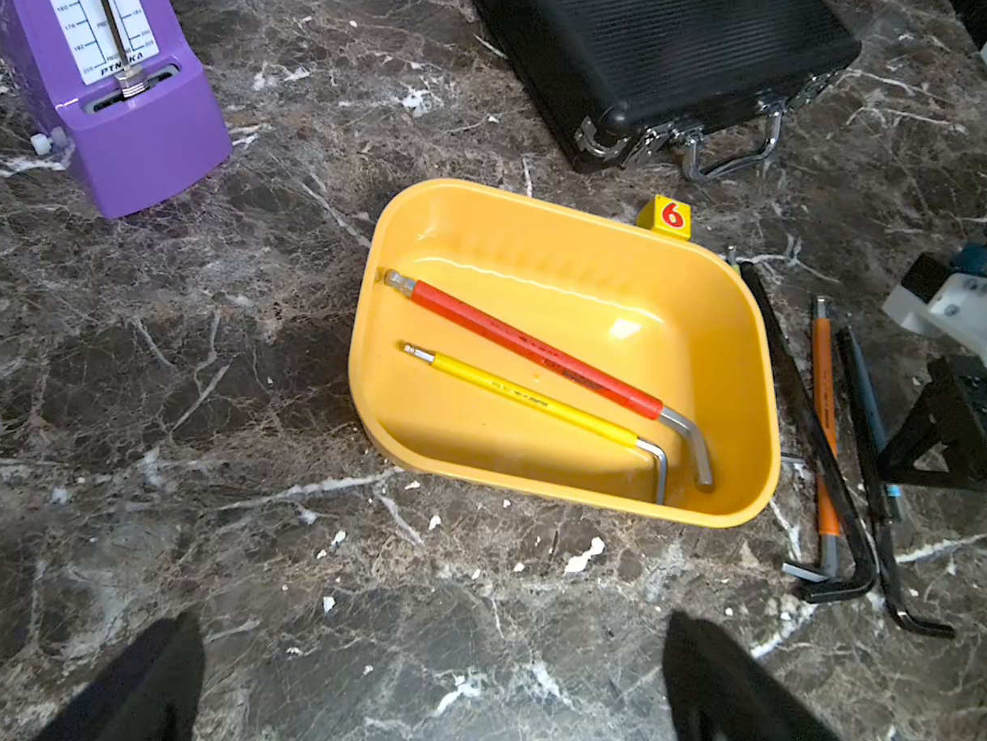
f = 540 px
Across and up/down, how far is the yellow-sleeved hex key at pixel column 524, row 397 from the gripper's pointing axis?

It's 52 mm right and 94 mm down.

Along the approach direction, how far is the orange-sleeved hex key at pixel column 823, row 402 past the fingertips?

260 mm.

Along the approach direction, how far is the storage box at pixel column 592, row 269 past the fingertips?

279 mm.

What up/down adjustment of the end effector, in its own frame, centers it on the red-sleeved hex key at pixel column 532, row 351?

You'd move 73 mm down.

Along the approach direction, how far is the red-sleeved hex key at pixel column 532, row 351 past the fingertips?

238 mm.

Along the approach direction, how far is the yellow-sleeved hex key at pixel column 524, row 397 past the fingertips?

221 mm.

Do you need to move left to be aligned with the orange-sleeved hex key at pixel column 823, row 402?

no

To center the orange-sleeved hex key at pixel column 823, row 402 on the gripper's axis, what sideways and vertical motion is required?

It's 272 mm right and 124 mm down.

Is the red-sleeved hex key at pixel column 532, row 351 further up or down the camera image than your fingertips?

In the camera image, the red-sleeved hex key at pixel column 532, row 351 appears further up.

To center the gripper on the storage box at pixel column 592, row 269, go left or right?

Right, I think.

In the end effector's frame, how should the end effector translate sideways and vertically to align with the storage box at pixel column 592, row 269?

Move the gripper 101 mm right and 37 mm down.

